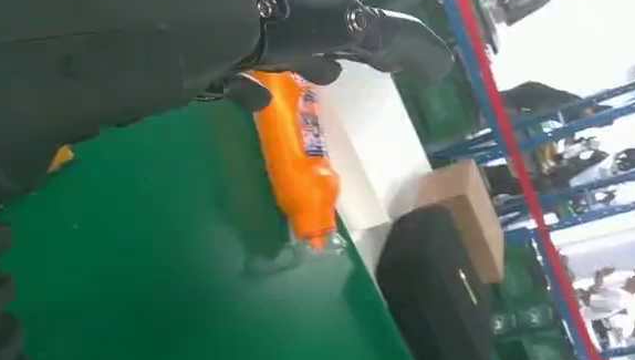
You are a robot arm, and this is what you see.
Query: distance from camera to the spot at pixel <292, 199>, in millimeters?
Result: 535 millimeters
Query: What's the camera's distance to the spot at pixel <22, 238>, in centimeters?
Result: 31.2 centimeters
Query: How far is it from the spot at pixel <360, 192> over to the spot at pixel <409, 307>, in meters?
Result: 0.179 meters
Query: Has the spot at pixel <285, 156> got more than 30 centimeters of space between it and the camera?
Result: yes
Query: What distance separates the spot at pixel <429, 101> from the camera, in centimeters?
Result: 212.3 centimeters
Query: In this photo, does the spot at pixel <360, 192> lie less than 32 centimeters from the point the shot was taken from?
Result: no
